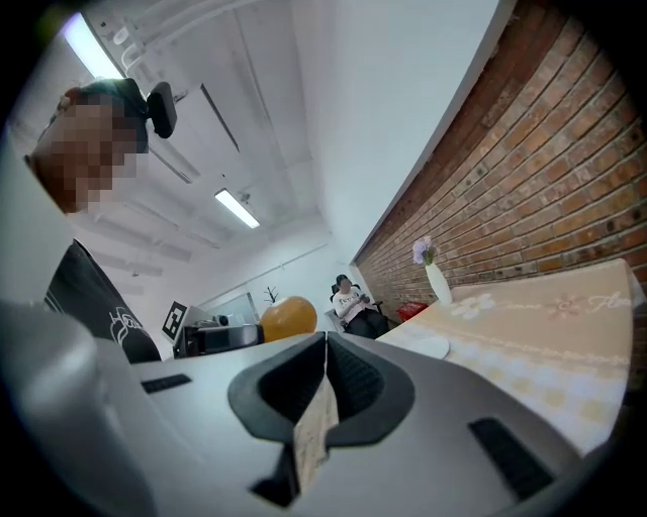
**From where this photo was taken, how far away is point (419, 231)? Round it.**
about 105 centimeters

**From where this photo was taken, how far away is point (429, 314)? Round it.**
about 62 centimeters

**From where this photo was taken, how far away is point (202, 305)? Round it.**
about 356 centimeters

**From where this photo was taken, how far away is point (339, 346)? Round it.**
about 9 centimeters

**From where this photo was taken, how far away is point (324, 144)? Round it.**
about 155 centimeters

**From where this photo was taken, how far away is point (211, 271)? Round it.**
about 372 centimeters

